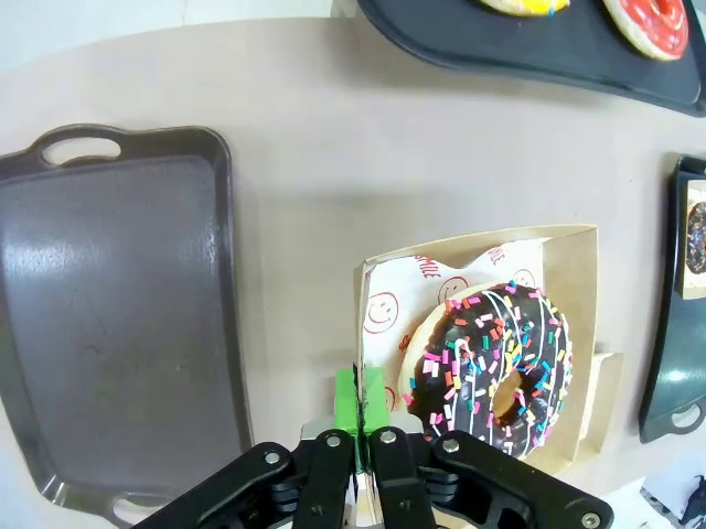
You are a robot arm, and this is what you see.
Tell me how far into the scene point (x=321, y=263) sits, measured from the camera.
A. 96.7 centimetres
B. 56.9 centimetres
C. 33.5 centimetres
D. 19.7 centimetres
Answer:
C
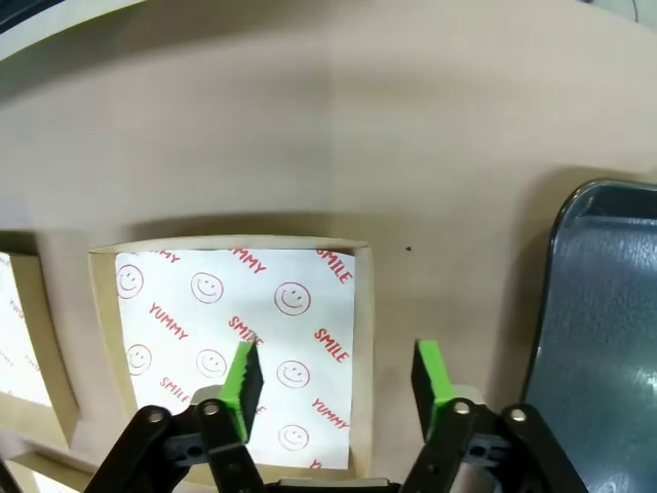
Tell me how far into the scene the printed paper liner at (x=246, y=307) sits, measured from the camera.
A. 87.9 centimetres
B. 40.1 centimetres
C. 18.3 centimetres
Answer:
C
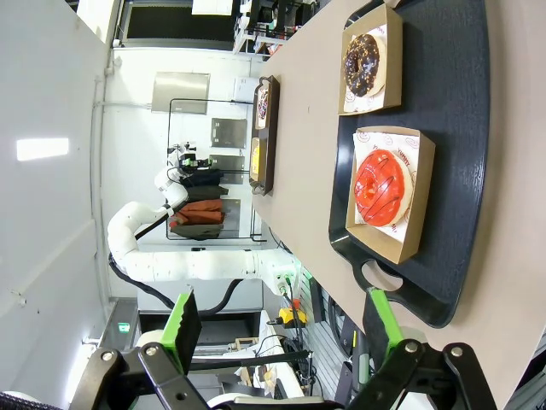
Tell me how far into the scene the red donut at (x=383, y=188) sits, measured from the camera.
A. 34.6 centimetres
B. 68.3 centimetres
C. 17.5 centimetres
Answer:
A
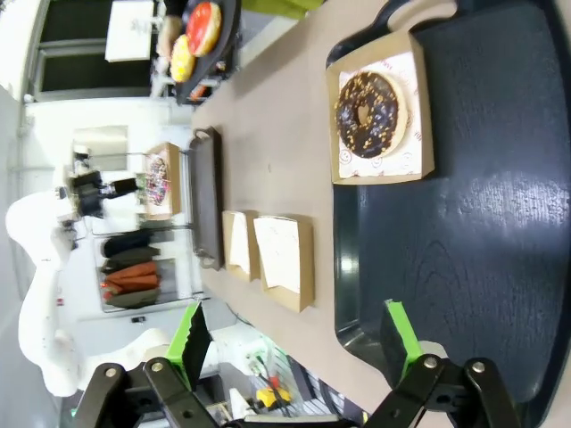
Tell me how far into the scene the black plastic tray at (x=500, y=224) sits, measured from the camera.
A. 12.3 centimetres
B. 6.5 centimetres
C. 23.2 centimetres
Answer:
C
